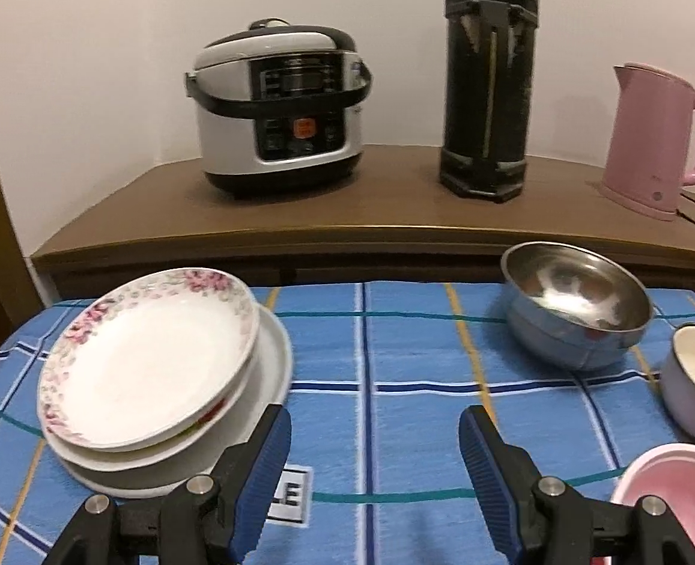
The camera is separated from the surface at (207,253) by 36.1 centimeters.
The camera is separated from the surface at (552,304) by 26.8 centimeters.
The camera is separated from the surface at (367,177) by 48.7 centimeters.
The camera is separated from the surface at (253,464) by 8.3 centimeters.
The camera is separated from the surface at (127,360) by 24.4 centimeters.
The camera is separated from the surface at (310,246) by 35.5 centimeters.
